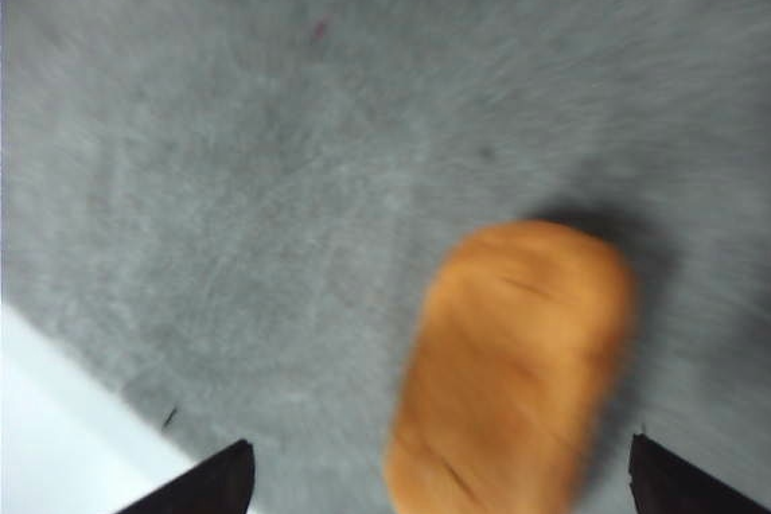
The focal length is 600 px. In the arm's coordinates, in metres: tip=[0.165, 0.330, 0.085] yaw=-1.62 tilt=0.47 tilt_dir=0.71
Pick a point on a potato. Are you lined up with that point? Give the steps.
Potato: pixel (511, 394)
Where the gripper would land: (461, 445)
Error right in the picture ≈ 0.010 m
Error up in the picture ≈ 0.013 m
Picture right, in the arm's axes = (cos(yaw), sin(yaw)) = (cos(-1.62), sin(-1.62)) = (-0.049, -0.999)
Picture up, in the arm's axes = (-sin(yaw), cos(yaw)) = (0.999, -0.049)
Move = error right × picture right + error up × picture up = 0.010 × (-0.049, -0.999) + 0.013 × (0.999, -0.049) = (0.012, -0.011) m
Goal = tip + move = (0.165, 0.330) + (0.012, -0.011) = (0.177, 0.319) m
Length of the move = √(0.012² + (-0.011)²) = 0.016 m
Lined up (within 0.02 m)? 0.016 < 0.02, so yes
